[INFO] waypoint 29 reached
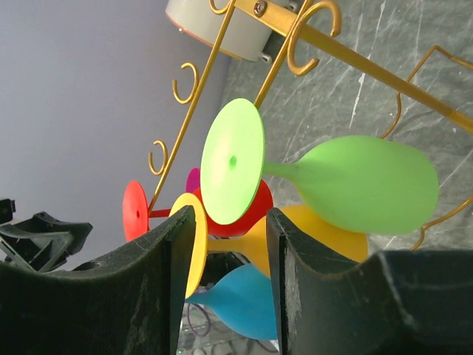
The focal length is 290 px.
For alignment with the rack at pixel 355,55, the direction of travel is right.
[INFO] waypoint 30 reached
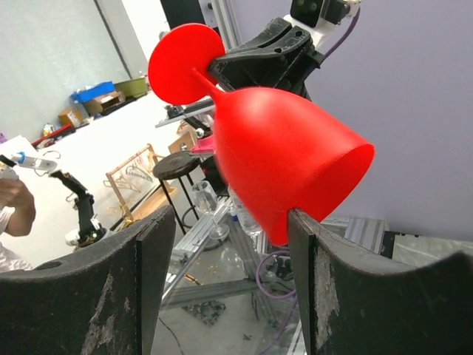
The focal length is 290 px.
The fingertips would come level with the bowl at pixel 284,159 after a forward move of 2.8 cm.
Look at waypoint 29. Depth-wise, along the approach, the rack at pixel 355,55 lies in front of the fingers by 13.1 cm.
